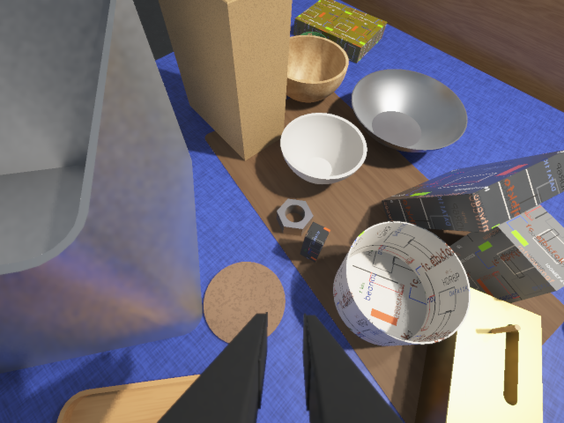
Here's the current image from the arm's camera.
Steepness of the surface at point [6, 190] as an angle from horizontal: 0°
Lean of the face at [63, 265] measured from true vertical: 0°
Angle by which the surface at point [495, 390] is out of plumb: 90°
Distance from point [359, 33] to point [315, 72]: 12.4 cm
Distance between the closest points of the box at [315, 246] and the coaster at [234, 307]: 3.8 cm
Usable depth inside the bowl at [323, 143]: 5.0 cm
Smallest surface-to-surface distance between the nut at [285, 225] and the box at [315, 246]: 1.0 cm
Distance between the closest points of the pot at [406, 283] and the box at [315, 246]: 2.5 cm
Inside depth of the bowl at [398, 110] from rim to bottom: 4.4 cm
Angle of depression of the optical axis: 61°
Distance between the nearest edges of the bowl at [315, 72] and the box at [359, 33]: 6.5 cm
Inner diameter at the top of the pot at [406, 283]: 10.8 cm
